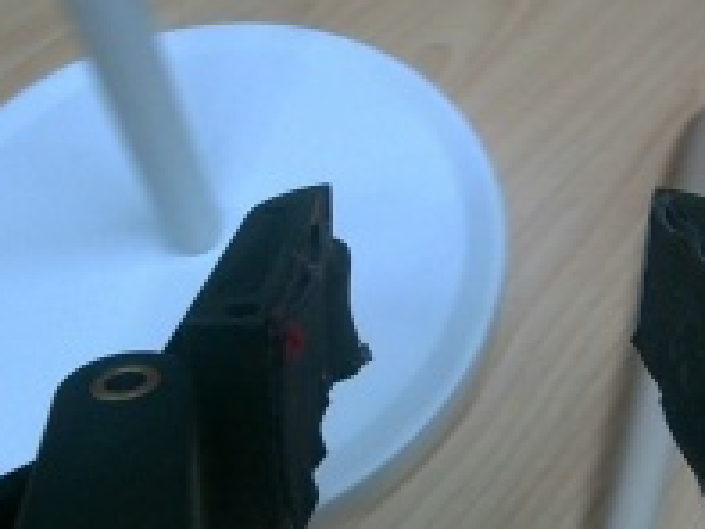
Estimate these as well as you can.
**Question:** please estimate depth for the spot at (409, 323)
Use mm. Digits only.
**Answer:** 248

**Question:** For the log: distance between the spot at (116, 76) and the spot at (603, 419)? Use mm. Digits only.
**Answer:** 170

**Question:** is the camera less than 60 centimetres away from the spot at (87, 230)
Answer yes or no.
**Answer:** yes

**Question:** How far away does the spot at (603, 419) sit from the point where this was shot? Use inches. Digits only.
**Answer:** 9.2

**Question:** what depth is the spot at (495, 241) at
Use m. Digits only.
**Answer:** 0.259

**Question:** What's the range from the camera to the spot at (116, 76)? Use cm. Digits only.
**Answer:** 20.3

